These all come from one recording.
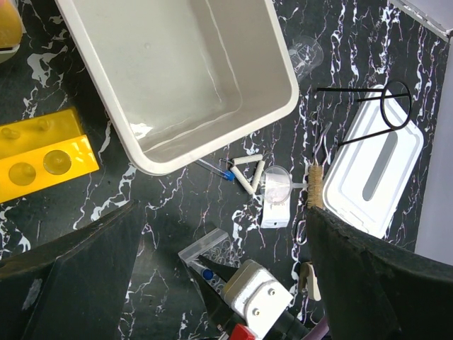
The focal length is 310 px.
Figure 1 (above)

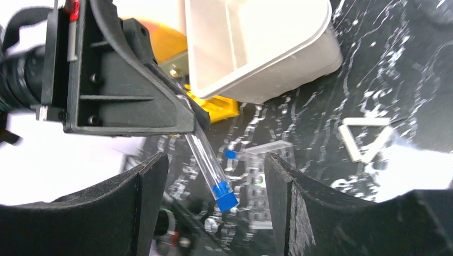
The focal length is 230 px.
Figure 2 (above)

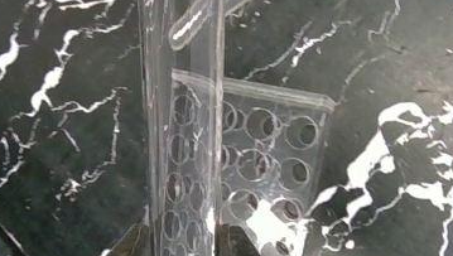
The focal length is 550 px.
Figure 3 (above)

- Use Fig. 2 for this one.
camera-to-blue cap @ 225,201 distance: 5.6 inches
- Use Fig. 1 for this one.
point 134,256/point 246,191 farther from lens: point 246,191
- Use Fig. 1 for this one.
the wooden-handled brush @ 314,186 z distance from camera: 22.2 inches
